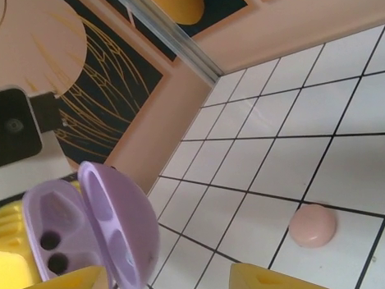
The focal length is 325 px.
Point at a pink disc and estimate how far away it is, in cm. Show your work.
Location: (311, 226)
Edge pixels: (292, 219), (335, 233)
Size in the image = √((335 - 292)² + (233 - 219)²) = 45 px
Real size ≈ 4.7 cm
Depth = focal length · real size / size in the image = 325 · 4.7 / 45 = 33.9 cm
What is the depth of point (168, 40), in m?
0.82
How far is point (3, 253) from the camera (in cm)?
11.7
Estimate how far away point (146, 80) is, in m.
0.81
